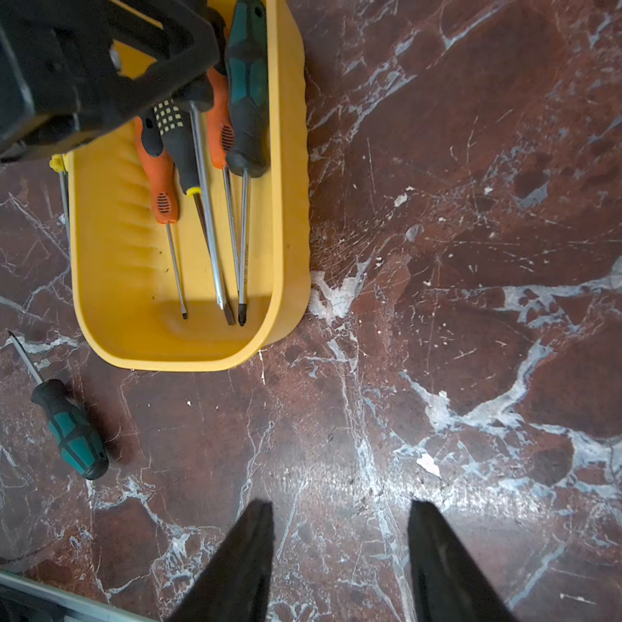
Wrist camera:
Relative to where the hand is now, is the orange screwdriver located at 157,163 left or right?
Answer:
left
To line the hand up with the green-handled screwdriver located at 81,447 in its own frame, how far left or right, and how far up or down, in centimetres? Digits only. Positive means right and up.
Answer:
(-22.3, -14.4)
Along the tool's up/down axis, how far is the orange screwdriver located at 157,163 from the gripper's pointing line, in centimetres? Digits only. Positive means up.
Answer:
6.3
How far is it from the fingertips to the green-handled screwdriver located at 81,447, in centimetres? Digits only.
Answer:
30.9
